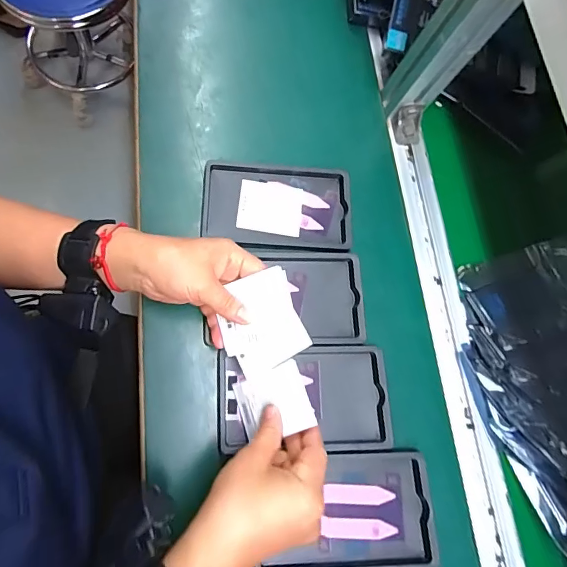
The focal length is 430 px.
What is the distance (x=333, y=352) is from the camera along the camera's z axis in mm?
439

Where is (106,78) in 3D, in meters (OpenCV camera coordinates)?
(-0.503, -0.584, 1.096)

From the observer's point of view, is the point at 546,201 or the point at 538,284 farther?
the point at 546,201

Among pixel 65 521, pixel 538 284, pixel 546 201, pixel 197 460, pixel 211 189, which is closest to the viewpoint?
pixel 65 521

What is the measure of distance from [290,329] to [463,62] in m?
0.316

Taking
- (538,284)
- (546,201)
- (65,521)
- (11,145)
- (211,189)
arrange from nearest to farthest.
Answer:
(65,521)
(211,189)
(538,284)
(546,201)
(11,145)

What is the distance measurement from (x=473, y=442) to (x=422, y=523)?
0.311 feet

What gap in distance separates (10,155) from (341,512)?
4.103ft

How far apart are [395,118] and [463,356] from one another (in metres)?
0.274

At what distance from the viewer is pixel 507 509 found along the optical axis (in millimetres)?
463

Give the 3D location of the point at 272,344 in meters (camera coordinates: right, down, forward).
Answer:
(-0.011, 0.048, 0.367)

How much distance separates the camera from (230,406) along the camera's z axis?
1.364ft

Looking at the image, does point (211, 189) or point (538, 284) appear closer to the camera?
point (211, 189)

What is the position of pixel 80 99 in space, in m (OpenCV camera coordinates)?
(-0.558, -0.505, 1.054)

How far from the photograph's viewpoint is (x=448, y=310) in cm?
48.9

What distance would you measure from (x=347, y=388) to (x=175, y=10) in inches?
19.21

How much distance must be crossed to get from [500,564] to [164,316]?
0.384m

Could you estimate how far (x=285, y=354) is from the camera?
14.34 inches

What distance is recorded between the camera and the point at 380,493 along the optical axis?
43.1 cm

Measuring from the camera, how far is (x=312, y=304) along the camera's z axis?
45.0 centimetres

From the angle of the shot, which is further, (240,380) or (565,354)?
(565,354)

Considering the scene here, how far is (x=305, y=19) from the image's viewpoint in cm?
51.0

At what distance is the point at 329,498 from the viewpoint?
422 mm
